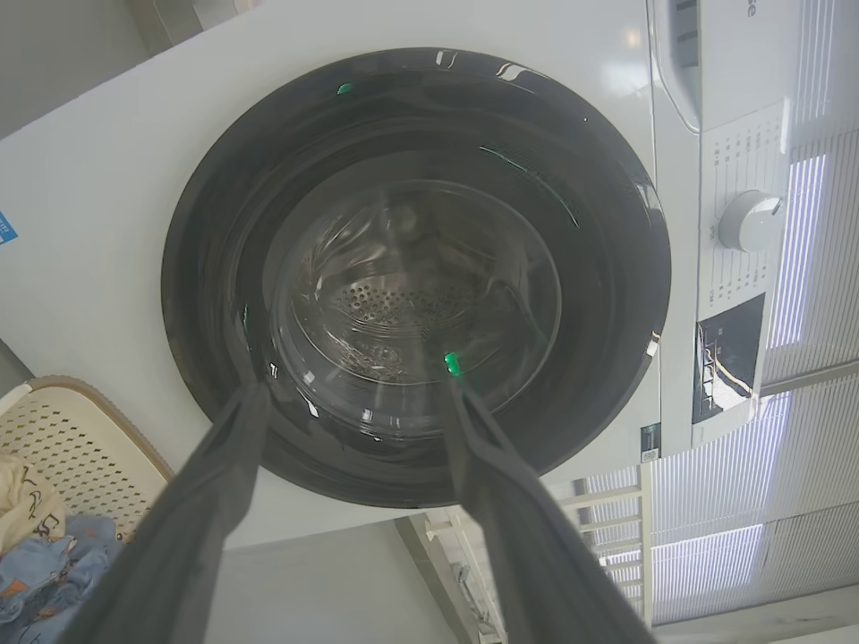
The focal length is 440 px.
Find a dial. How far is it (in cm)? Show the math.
Position in the image: (747, 220)
Opposite edges: (740, 251), (756, 189)
Apparent span = sqrt((756 - 740)**2 + (251 - 189)**2) = 64 px
Actual span ~ 5.4 cm
Depth = focal length * actual span / apparent span = 440 * 5.4 / 64 = 37.1 cm
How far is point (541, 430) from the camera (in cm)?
48.6
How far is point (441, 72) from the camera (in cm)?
30.6
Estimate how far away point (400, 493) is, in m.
0.53
